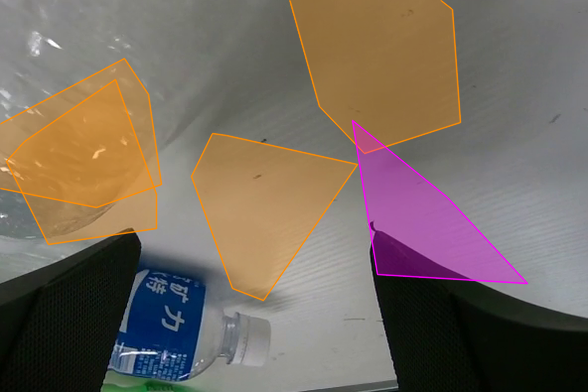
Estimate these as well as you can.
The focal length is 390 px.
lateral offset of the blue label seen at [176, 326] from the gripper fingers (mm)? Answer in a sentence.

To line the gripper up with the blue label seen at [176, 326], it needs to move 48 mm to the left.

